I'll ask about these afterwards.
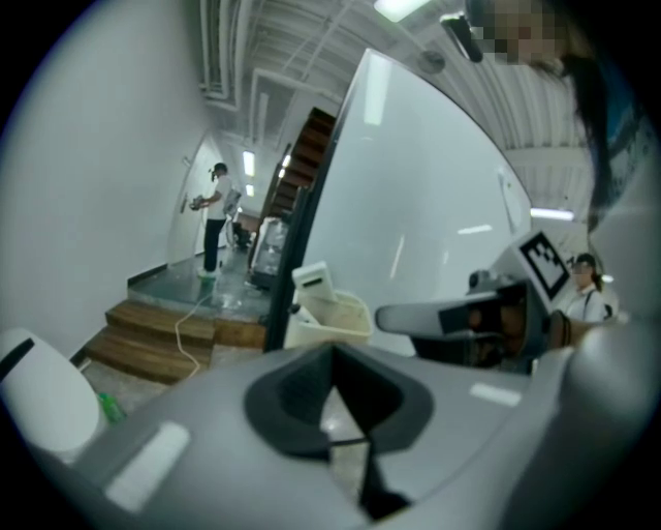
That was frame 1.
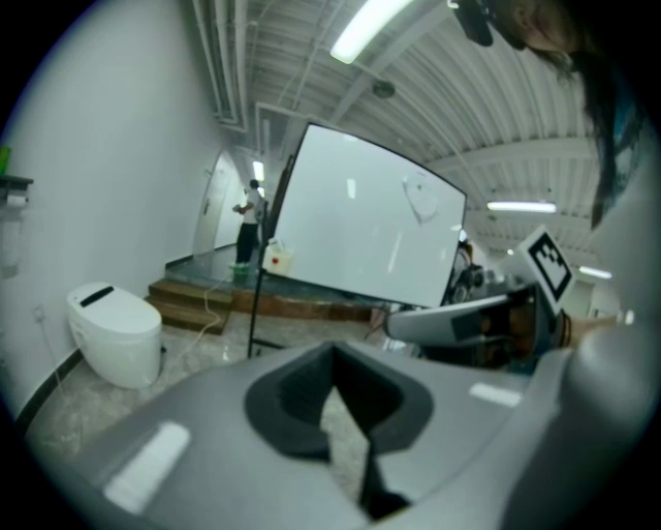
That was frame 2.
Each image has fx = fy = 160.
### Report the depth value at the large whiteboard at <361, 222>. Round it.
82 centimetres.

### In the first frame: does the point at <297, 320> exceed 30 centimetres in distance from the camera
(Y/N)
N.

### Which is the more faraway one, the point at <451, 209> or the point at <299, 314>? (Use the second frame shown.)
The point at <299, 314>.

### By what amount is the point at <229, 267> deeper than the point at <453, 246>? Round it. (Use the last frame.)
152 centimetres.

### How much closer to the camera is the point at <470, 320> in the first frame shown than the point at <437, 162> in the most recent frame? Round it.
188 centimetres.

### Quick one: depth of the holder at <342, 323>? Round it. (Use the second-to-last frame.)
25 centimetres.

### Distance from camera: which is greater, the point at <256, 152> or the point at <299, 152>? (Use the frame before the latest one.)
The point at <256, 152>.

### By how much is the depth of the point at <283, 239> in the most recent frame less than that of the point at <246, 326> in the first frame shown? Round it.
45 centimetres.

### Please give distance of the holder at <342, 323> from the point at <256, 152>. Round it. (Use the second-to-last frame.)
357 centimetres.

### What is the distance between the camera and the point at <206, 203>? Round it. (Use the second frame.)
229 centimetres.

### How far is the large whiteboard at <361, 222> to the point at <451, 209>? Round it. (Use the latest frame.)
68 centimetres.

